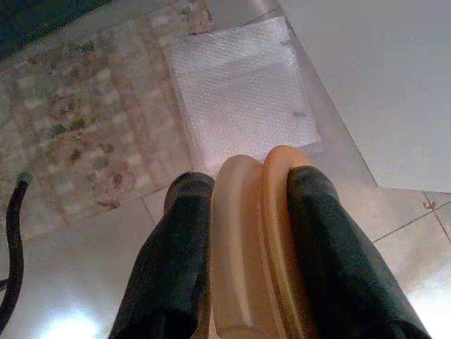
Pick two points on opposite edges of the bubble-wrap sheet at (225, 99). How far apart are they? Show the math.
Real size ≈ 28.0 cm
Edge pixels: (184, 112), (301, 76)
Size in pixels = √((301 - 184)² + (112 - 76)²) = 122 px
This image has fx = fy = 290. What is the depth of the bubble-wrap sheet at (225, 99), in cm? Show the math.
Distance from the camera = focal length · real size / size in pixels = 290 · 28.0 / 122 = 66.6 cm
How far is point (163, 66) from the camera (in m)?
0.655
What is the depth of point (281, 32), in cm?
64.1
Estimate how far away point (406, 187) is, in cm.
56.3
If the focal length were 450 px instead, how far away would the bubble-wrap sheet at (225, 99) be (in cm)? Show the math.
Distance from the camera = focal length · real size / size in pixels = 450 · 28.0 / 122 = 103.3 cm
